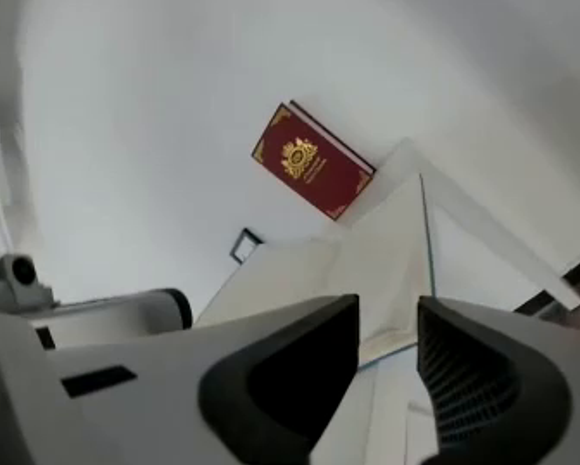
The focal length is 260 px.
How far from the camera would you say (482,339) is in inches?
2.46

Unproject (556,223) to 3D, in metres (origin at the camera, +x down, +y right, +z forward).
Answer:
(0.018, 0.668, 0.444)

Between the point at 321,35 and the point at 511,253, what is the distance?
727mm

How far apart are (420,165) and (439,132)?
87 mm

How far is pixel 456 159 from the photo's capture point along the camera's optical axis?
0.48m

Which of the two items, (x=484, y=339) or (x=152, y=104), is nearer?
(x=484, y=339)

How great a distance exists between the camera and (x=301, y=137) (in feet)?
1.87

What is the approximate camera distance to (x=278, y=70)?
54.6 cm

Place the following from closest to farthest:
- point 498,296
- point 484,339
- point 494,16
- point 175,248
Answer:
point 484,339
point 494,16
point 498,296
point 175,248

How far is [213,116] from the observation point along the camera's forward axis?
2.280 ft

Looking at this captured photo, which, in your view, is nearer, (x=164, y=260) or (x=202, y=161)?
(x=202, y=161)

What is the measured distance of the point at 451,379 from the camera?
0.271 ft

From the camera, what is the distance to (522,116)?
35.7cm

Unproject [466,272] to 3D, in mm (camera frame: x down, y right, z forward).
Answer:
(132, 468, 611)

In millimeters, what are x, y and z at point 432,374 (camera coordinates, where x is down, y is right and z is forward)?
(65, 55, 98)

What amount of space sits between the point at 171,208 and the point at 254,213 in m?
0.36

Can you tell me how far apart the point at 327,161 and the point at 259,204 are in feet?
0.94

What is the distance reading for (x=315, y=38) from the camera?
471 millimetres

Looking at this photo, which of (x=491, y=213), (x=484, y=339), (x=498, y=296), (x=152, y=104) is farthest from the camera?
(x=152, y=104)

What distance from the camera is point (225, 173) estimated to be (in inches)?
30.92

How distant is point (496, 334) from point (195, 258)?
1115 millimetres

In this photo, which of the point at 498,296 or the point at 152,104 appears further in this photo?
the point at 152,104

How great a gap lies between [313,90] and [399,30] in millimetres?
235
